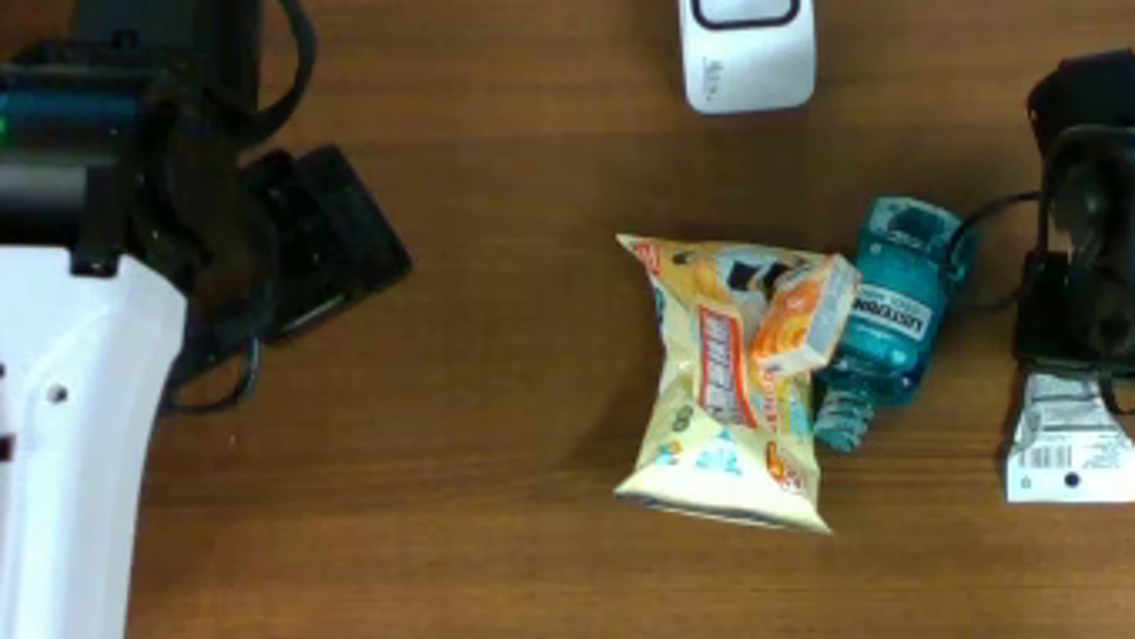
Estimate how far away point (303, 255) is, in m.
0.628
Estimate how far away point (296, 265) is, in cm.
62.7
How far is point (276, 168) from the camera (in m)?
0.632
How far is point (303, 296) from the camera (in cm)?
62.6
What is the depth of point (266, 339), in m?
0.632
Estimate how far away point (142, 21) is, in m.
0.509
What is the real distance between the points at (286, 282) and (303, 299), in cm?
0.9
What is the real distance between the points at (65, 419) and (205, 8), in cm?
17.6
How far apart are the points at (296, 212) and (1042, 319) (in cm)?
42.4
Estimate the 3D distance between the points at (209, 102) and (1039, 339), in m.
0.489
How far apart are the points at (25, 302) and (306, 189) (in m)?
0.210
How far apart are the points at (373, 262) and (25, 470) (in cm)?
24.6
